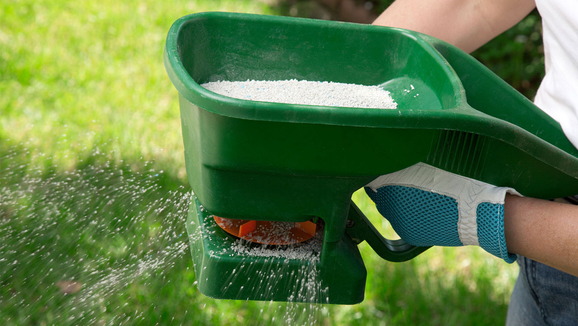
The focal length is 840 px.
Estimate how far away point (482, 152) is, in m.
0.81
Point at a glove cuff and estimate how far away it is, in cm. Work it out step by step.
Location: (492, 230)
Opposite edges: (484, 202), (505, 262)
Apparent span = √((505 − 484)² + (262 − 202)²) = 64 px
Actual span ≈ 6.5 cm
Depth = focal length × actual span ÷ apparent span = 840 × 6.5 ÷ 64 = 85.3 cm
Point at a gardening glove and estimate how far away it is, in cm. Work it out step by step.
Location: (443, 209)
Opposite edges: (365, 187), (503, 226)
Apparent span = √((503 − 365)² + (226 − 187)²) = 143 px
Actual span ≈ 14.9 cm
Depth = focal length × actual span ÷ apparent span = 840 × 14.9 ÷ 143 = 87.5 cm
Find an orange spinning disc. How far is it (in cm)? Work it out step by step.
Location: (268, 230)
Opposite edges: (218, 225), (314, 234)
Apparent span = √((314 − 218)² + (234 − 225)²) = 96 px
Actual span ≈ 10.4 cm
Depth = focal length × actual span ÷ apparent span = 840 × 10.4 ÷ 96 = 91.0 cm
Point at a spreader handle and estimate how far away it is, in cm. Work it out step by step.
Location: (377, 239)
Opposite edges: (347, 219), (412, 257)
Apparent span = √((412 − 347)² + (257 − 219)²) = 75 px
Actual span ≈ 8.8 cm
Depth = focal length × actual span ÷ apparent span = 840 × 8.8 ÷ 75 = 98.6 cm
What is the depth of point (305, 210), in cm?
82.2
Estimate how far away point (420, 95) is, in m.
0.94
